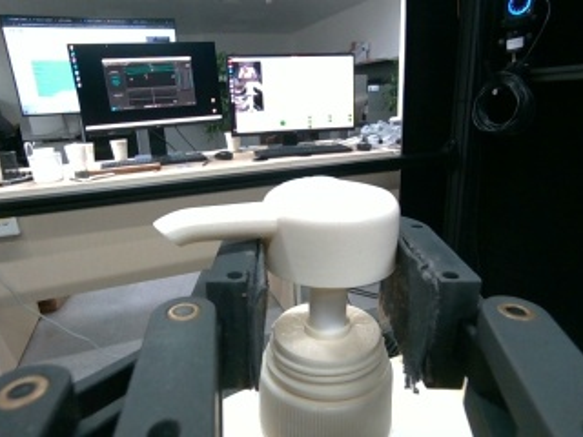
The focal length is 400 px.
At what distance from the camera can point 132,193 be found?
1017 millimetres

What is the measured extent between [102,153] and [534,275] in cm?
192.6

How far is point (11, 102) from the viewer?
446.0 cm

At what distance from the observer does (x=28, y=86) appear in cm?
397.4

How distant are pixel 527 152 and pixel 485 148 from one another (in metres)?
0.145

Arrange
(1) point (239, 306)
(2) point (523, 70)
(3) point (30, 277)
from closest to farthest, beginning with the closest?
(1) point (239, 306), (2) point (523, 70), (3) point (30, 277)

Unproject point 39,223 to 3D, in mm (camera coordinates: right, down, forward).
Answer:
(-898, 16, 1402)

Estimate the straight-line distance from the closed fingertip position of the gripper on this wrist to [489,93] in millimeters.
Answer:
1288

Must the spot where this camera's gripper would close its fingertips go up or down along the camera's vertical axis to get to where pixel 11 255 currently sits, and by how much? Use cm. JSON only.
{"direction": "down", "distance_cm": 12.6}

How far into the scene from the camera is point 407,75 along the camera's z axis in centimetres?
128.7

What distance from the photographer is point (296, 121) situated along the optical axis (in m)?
1.960

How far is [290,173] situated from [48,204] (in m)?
0.638

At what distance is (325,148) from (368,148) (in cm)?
21.2

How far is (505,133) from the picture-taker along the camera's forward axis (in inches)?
46.88

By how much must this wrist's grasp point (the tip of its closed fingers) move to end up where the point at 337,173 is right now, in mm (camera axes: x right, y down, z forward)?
(137, -149, 1139)

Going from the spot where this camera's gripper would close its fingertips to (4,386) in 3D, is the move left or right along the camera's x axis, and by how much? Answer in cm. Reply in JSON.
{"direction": "left", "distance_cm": 4.9}

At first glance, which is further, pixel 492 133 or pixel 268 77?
pixel 268 77

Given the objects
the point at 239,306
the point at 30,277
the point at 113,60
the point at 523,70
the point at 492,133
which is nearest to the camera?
the point at 239,306

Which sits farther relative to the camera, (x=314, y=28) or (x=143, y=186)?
(x=314, y=28)

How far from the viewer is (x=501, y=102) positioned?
1.183 m

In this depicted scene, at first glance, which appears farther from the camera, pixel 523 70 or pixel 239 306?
pixel 523 70

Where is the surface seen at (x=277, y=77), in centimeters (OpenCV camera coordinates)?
(-6.4, -66.5, 186.1)

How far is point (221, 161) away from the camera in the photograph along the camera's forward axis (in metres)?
1.747

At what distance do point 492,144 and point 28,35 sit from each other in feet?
14.418

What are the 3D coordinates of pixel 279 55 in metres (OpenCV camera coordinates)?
(-0.055, -0.761, 1.842)

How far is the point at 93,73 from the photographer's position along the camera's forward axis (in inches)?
67.07

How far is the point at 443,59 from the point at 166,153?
1.348 metres
